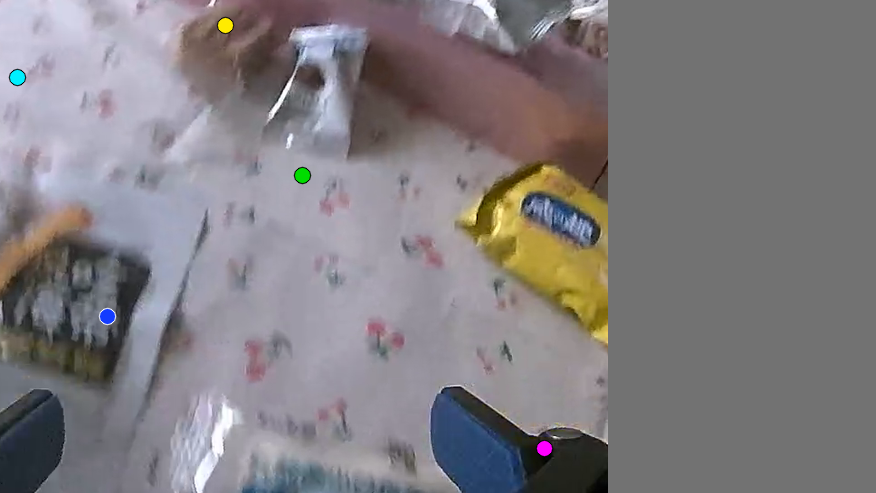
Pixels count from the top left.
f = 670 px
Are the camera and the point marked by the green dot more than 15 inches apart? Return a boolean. False
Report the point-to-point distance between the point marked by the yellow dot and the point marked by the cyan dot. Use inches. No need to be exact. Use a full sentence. A straight line from the point marked by the yellow dot to the point marked by the cyan dot would be 4 inches long.
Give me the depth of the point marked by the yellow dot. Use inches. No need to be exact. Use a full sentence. The point marked by the yellow dot lies at roughly 12 inches from the camera.
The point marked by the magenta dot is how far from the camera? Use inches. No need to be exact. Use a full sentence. The distance between the camera and the point marked by the magenta dot comes out to 4 inches.
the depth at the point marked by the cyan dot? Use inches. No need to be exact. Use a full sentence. The photo places the point marked by the cyan dot at a depth of 11 inches.
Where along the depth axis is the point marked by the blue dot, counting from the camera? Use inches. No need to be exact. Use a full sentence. Along the camera's viewing axis, the point marked by the blue dot is 8 inches out.
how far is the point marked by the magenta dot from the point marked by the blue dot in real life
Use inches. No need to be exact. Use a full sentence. The point marked by the magenta dot lies at a distance from the point marked by the blue dot of about 6 inches.
